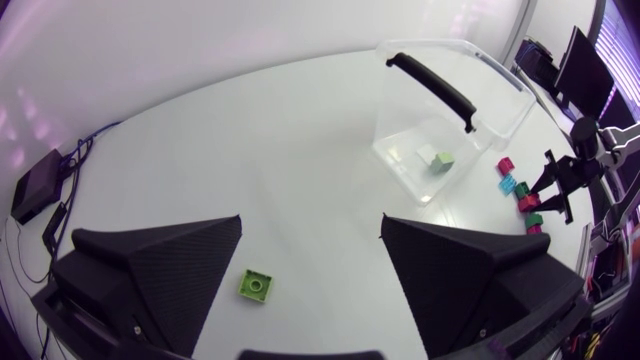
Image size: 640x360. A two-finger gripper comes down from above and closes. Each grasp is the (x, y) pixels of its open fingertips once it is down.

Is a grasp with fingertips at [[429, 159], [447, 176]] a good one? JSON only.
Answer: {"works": true}

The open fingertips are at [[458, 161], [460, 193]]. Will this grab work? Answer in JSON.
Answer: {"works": false, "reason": "misses"}

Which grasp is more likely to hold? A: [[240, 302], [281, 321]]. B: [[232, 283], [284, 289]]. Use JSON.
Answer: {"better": "B", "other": "slips"}

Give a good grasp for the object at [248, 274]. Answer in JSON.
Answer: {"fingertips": [[235, 278], [280, 294]]}

